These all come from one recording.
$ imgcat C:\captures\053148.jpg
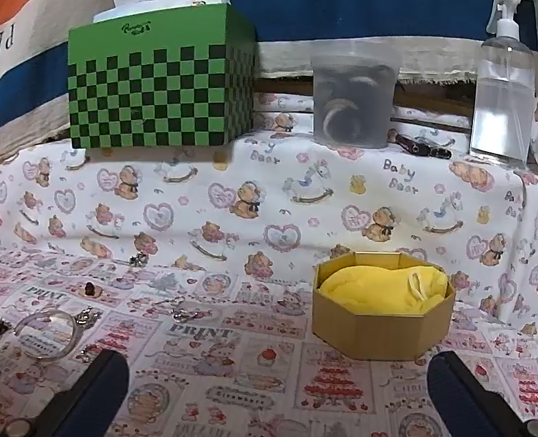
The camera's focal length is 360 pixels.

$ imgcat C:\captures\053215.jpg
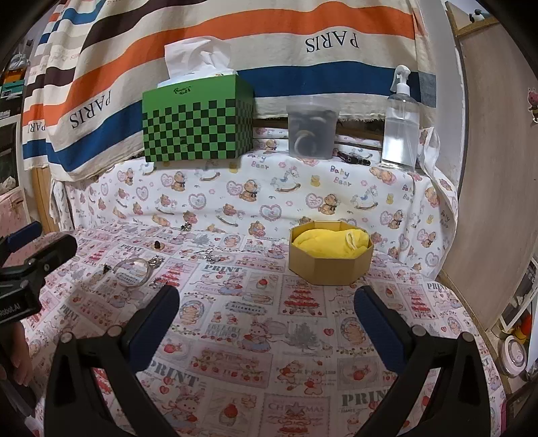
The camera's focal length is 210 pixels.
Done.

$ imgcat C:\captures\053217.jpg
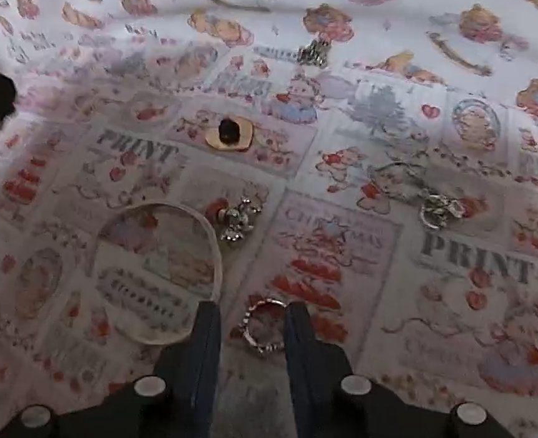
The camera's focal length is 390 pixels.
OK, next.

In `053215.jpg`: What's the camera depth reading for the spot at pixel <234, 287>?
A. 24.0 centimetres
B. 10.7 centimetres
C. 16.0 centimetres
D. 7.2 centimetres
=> A
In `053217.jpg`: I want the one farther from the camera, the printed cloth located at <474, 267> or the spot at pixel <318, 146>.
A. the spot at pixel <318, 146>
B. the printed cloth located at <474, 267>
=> A
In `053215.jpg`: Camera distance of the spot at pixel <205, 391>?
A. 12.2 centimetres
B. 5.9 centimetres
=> A
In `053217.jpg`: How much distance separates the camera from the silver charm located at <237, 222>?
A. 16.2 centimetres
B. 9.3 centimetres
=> A
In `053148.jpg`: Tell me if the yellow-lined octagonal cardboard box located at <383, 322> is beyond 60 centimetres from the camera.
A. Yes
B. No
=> B
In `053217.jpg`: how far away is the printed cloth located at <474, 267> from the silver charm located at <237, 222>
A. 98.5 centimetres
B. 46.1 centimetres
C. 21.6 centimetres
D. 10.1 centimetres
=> D
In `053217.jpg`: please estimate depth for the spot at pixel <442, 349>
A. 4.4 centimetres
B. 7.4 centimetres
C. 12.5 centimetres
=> C
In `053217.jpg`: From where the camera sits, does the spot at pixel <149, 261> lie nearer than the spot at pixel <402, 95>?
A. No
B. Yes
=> B
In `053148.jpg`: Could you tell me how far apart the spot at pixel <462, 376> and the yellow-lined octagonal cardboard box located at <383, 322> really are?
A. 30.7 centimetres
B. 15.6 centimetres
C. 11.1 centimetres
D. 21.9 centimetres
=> B
